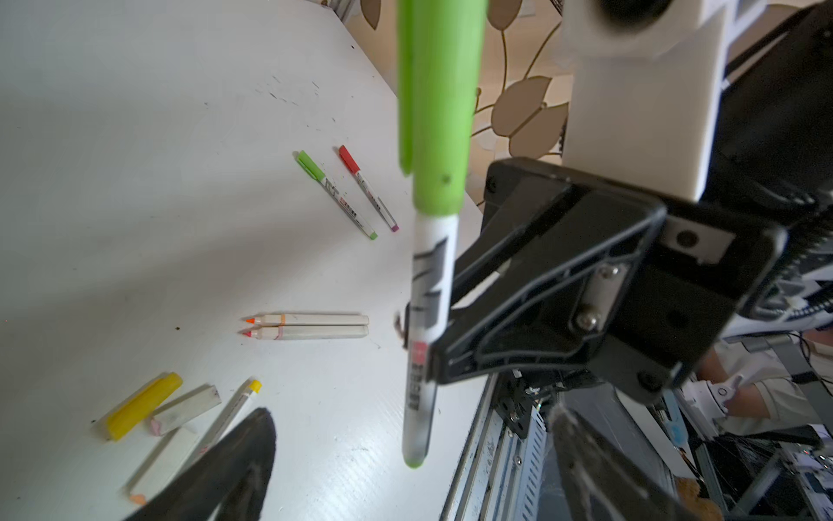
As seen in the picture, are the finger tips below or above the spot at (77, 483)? Above
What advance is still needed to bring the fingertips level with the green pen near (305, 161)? Approximately 33 centimetres
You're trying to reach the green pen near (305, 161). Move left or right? Left
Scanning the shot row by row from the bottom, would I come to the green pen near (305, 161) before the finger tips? No
